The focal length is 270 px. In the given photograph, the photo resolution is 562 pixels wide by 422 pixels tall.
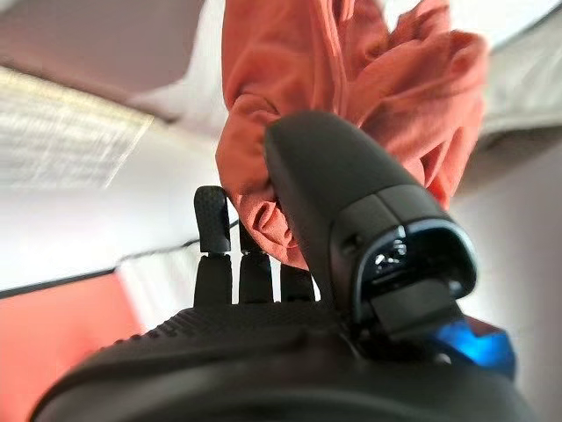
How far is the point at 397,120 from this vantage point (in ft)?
0.379

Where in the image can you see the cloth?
(351, 78)
